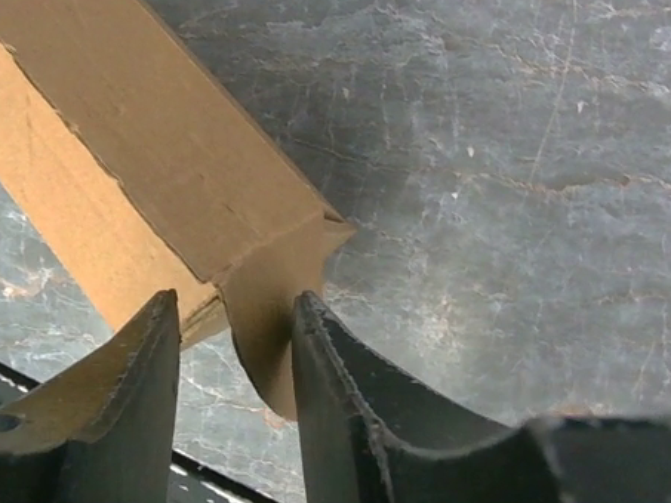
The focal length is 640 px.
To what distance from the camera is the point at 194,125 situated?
171 mm

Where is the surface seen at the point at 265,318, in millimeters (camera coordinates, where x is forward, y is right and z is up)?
(157, -17, -16)

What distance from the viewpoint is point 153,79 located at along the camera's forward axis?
173 mm

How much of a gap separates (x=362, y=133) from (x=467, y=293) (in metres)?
0.102

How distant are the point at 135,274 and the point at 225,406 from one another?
8.16 inches

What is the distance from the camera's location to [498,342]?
0.349 metres

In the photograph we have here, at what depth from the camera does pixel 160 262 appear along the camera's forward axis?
0.167 m

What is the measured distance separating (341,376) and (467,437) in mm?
25

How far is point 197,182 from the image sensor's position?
160 mm

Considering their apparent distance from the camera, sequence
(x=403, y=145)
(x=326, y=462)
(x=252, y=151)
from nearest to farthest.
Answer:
(x=326, y=462) < (x=252, y=151) < (x=403, y=145)

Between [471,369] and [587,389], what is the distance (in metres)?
0.056

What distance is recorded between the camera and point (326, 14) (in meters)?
0.353

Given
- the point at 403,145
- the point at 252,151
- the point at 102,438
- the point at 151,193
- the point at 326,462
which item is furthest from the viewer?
the point at 403,145

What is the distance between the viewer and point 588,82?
0.344 metres

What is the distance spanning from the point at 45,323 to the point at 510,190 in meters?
0.276

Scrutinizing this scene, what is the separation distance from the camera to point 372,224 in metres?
0.353

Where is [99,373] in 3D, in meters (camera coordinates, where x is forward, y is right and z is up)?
(0.091, -0.035, -0.018)

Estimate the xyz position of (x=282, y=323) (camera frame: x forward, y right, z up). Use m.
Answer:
(0.162, -0.014, -0.018)

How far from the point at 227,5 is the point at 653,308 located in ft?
0.905

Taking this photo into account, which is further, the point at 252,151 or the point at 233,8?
the point at 233,8

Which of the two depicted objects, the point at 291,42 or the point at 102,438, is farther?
the point at 291,42

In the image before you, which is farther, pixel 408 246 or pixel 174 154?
pixel 408 246

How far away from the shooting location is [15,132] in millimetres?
176
